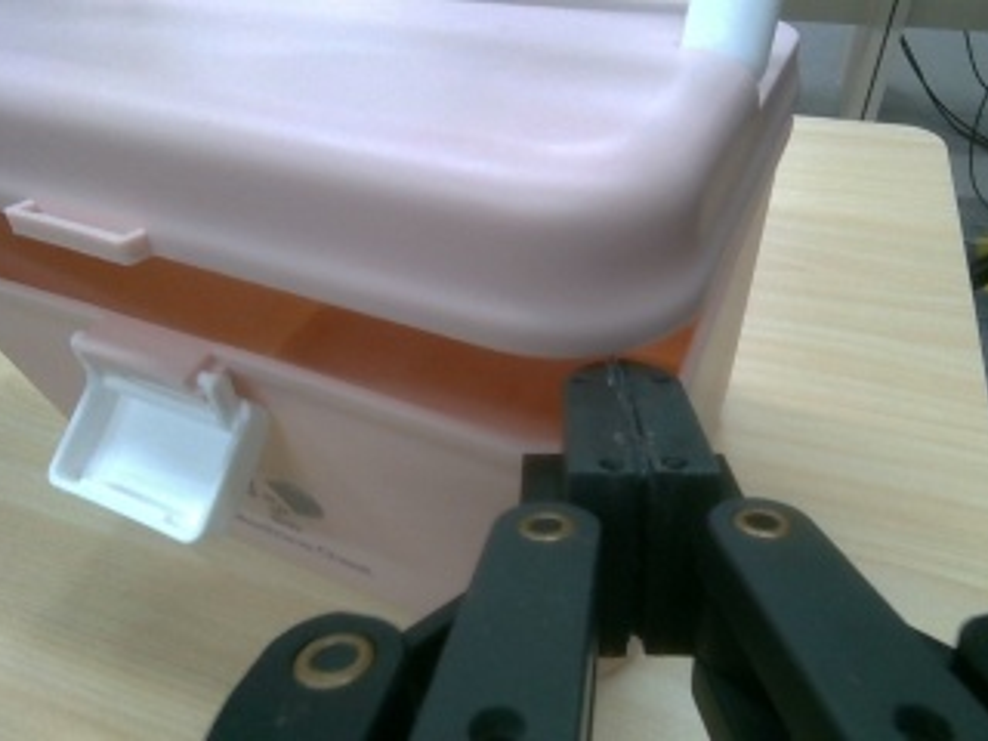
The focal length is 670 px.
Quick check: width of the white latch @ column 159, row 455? 4.4 cm
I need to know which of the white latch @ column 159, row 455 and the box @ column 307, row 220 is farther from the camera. The white latch
